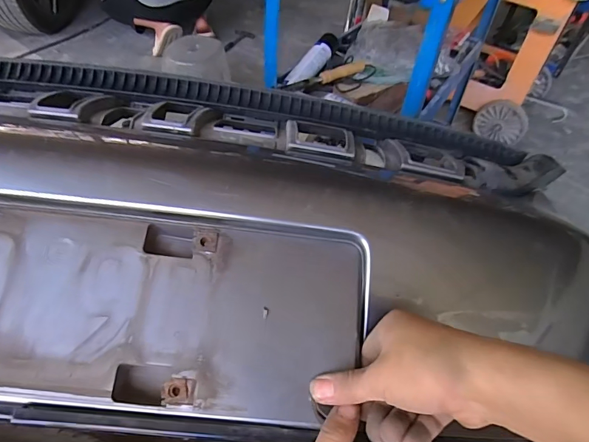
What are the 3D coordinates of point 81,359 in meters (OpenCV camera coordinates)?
(-0.160, 0.104, 0.313)

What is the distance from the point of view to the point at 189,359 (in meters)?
0.32

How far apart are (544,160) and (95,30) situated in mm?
2170

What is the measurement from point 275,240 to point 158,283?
10.0 cm

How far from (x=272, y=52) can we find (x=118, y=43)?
144.2 cm

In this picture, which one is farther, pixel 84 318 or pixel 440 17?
pixel 440 17

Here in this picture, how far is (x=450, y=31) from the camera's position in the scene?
47.98 inches

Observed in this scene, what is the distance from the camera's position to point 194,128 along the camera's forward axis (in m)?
0.40

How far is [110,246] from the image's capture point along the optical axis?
13.35 inches

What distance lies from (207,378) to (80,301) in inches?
4.61

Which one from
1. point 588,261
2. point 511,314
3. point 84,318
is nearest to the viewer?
point 84,318

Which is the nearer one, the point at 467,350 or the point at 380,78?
the point at 467,350

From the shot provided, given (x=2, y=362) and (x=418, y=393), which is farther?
(x=2, y=362)

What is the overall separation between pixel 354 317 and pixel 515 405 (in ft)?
0.45

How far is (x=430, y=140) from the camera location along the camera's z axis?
510 mm

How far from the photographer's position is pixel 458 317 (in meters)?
0.71

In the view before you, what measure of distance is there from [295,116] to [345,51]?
0.74 meters

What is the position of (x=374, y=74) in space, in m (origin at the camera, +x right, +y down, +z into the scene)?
(0.196, -0.355, 1.010)

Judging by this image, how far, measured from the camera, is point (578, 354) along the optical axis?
1.536 ft

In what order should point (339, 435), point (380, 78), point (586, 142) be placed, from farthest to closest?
point (586, 142) → point (380, 78) → point (339, 435)

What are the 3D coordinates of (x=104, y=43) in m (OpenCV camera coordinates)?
(-0.907, -0.849, 1.986)

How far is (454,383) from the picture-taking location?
23.6 cm

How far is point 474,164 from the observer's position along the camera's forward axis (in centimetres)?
47.6
